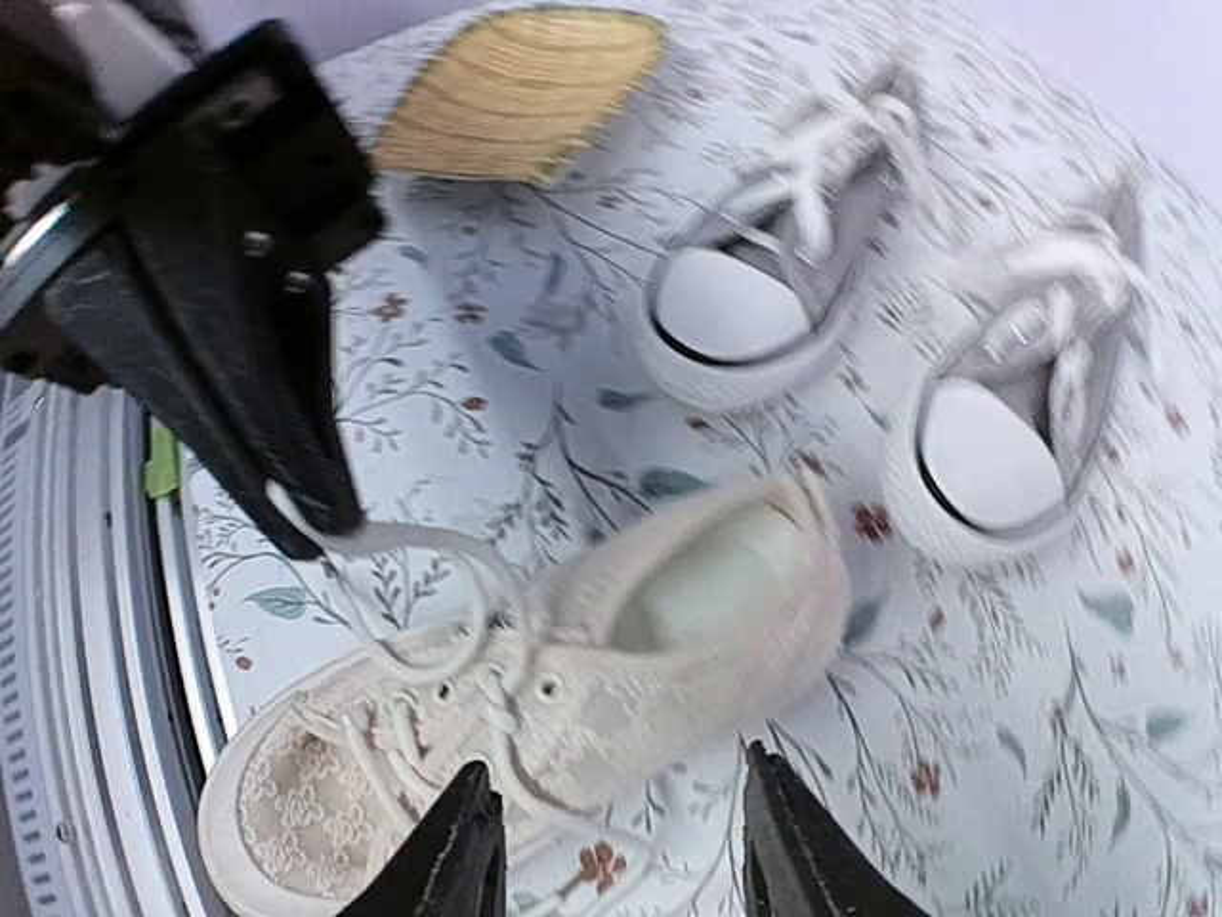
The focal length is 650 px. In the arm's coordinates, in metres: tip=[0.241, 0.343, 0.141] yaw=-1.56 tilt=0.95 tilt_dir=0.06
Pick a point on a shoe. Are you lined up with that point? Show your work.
Shoe: pixel (697, 621)
Spot straight below the gripper: (642, 784)
Gap right in the picture ≈ 0.016 m
Gap up in the picture ≈ 0.045 m
Picture right, in the arm's axes = (cos(yaw), sin(yaw)) = (cos(-1.56), sin(-1.56)) = (0.011, -1.000)
Picture up, in the arm's axes = (-sin(yaw), cos(yaw)) = (1.000, 0.011)
Move = gap right × picture right + gap up × picture up = 0.016 × (0.011, -1.000) + 0.045 × (1.000, 0.011) = (0.045, -0.016) m
Target = tip + move = (0.241, 0.343) + (0.045, -0.016) = (0.286, 0.327) m
Length of the move = √(0.045² + (-0.016)²) = 0.048 m
Lined up (within 0.02 m)? 0.048 ≥ 0.02, so no
